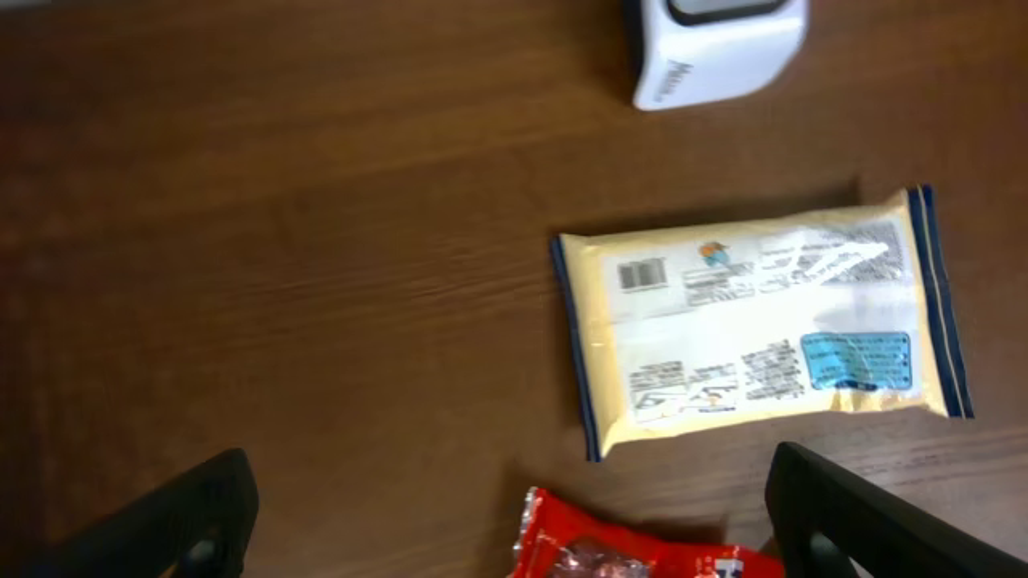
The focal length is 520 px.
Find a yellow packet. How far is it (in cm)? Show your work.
Pixel: (755, 320)
Endpoints: (576, 352), (950, 301)
Apparent size = √((950 - 576)² + (352 - 301)²) = 377 px
Physical size ≈ 22.3 cm
Depth = focal length · physical size / apparent size = 520 · 22.3 / 377 = 30.8 cm
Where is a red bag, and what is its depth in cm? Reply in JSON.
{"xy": [572, 546], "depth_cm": 30.3}
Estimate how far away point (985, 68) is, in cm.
34.6
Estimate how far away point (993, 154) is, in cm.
34.5
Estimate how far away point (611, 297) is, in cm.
31.0
